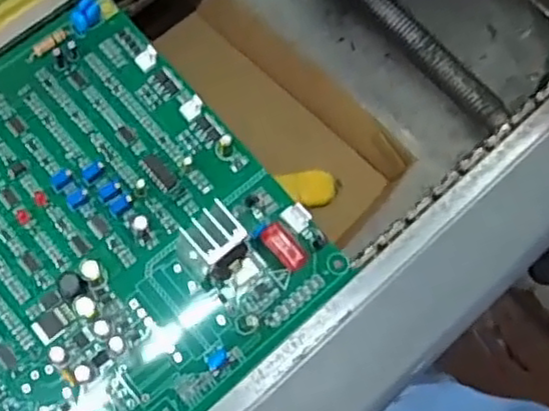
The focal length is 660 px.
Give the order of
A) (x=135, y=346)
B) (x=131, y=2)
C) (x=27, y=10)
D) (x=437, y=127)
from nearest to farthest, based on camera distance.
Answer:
(x=135, y=346)
(x=27, y=10)
(x=131, y=2)
(x=437, y=127)

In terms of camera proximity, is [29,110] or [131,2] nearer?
[29,110]

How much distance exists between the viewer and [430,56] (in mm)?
430

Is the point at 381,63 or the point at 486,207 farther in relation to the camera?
the point at 381,63

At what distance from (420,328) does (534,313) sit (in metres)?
0.41

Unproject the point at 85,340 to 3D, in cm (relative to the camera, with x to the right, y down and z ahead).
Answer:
(-8.1, 5.8, 27.6)

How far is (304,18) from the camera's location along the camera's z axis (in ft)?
1.52

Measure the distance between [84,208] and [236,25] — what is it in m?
0.20

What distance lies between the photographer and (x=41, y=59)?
12.12 inches

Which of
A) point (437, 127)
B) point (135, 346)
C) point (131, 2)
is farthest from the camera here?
point (437, 127)

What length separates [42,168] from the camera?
29.3 cm

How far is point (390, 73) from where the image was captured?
466mm

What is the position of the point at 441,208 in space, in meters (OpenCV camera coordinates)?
(0.075, 0.002, 0.320)

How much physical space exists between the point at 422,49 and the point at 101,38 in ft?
0.68

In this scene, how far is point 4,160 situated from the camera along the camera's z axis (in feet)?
0.95

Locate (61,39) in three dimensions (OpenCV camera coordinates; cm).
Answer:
(-10.3, -8.1, 30.9)

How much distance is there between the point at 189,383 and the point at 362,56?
274 mm

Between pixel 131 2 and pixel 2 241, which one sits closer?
pixel 2 241

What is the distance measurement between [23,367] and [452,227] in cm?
19.7

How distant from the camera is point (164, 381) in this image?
0.28m

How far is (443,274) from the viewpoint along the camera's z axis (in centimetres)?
30.0

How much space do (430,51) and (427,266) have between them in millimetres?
180

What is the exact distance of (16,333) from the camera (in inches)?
10.65
